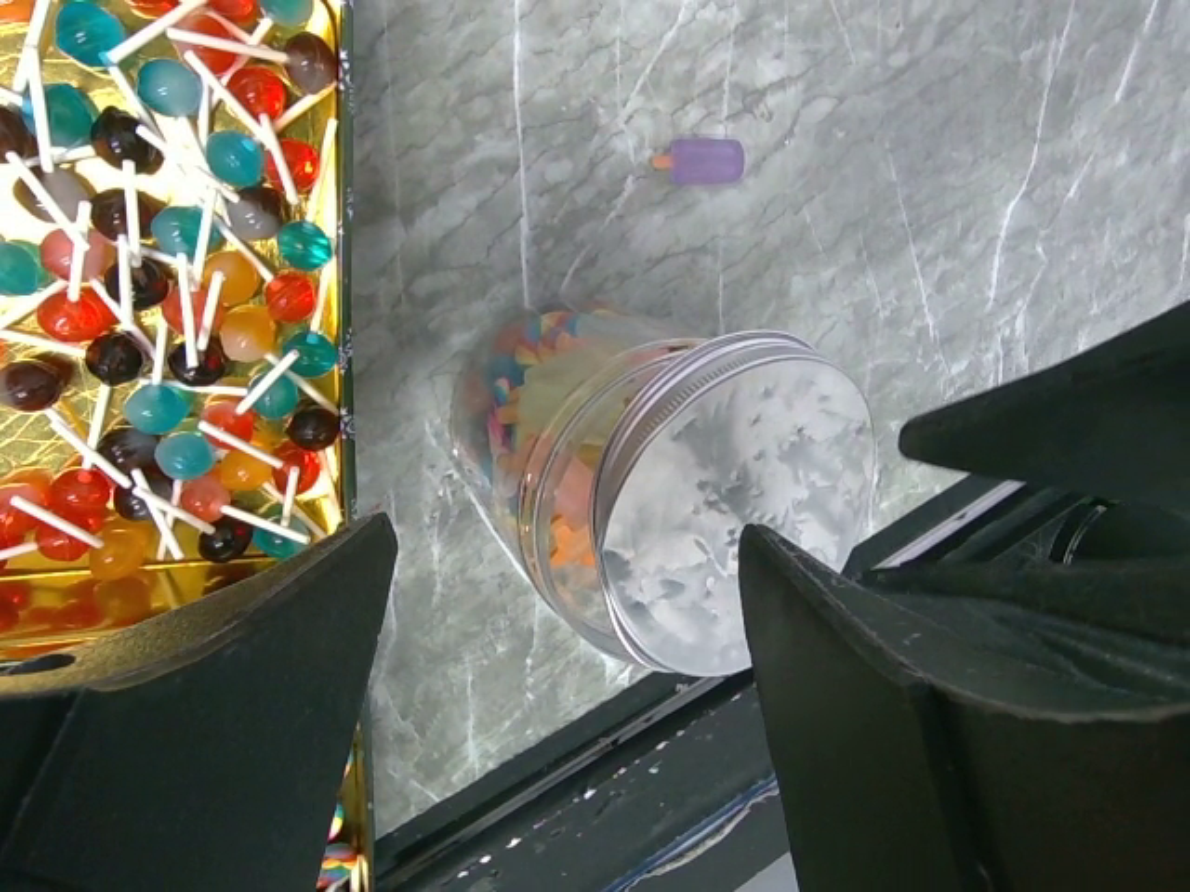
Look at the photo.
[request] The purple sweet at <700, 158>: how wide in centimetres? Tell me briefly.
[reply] About 1.5 cm across.
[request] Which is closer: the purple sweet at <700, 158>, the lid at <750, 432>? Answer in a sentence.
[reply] The lid is closer.
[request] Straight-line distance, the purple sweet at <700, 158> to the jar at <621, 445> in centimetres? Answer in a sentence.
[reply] I get 14.4 cm.
